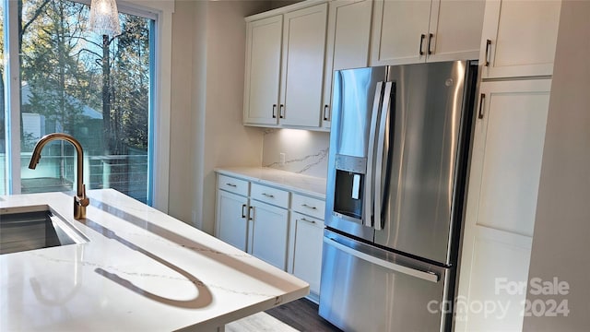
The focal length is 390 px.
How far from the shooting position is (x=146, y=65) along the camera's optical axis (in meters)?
3.79

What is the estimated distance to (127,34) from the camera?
12.0 ft

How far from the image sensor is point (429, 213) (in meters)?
2.04

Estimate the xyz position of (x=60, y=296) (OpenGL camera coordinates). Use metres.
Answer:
(-0.56, -0.31, -0.94)

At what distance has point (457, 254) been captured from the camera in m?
2.03

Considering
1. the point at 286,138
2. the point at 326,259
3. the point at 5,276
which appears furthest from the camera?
the point at 286,138

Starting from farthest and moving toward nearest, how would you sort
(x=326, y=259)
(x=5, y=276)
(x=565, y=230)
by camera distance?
(x=326, y=259) → (x=565, y=230) → (x=5, y=276)

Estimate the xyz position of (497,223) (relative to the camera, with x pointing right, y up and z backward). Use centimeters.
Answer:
(96, -27, -186)

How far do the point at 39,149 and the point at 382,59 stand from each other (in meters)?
2.10

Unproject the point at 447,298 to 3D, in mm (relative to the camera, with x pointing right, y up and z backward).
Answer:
(799, -693, -2047)

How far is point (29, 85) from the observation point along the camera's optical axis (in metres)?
3.17

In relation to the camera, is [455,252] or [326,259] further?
[326,259]

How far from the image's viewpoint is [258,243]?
134 inches

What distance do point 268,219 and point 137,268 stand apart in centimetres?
216

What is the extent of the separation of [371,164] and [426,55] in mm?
804

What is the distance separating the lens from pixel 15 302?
2.94ft

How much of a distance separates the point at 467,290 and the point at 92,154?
3.23m

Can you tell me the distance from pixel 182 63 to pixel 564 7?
10.9 ft

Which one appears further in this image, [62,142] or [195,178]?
[195,178]

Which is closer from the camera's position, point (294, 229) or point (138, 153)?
point (294, 229)

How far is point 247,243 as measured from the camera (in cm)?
353

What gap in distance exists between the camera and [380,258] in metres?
2.25

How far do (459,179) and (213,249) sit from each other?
1.28 meters
